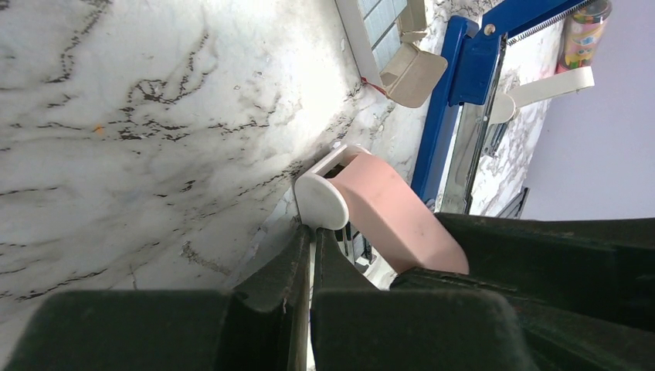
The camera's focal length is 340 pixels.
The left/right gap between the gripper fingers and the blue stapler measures 3.7 in right.
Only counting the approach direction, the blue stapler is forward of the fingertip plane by 4.2 in.
